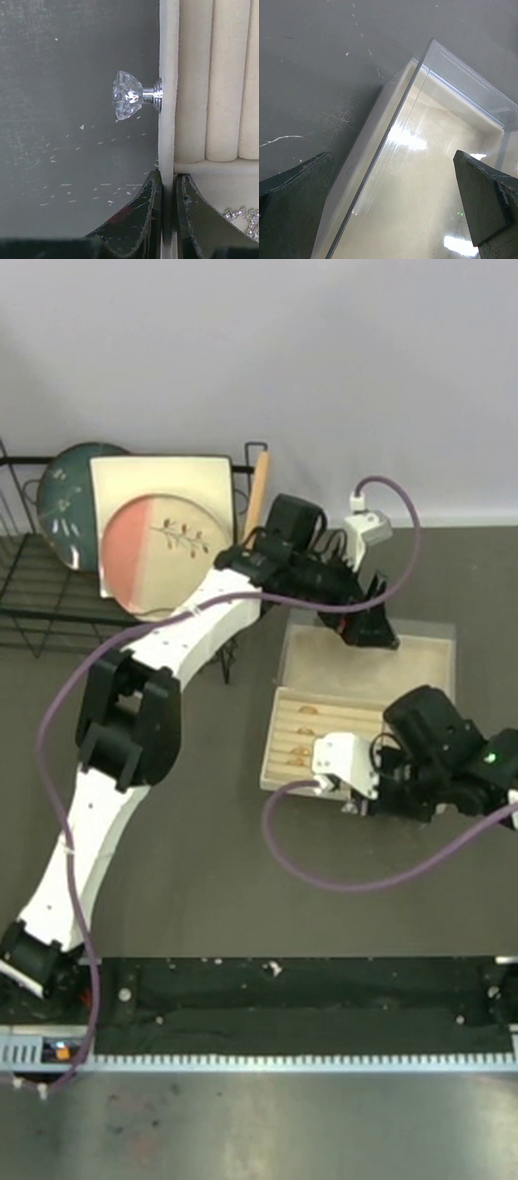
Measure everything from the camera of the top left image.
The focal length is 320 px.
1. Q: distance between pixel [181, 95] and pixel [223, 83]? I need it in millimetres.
24 mm.
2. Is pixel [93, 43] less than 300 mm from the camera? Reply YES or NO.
YES.
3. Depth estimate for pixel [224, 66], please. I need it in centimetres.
16.8 cm.
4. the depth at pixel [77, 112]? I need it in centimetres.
21.2 cm.
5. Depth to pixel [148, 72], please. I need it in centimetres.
20.9 cm.
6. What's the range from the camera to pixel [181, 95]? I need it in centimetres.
17.1 cm.
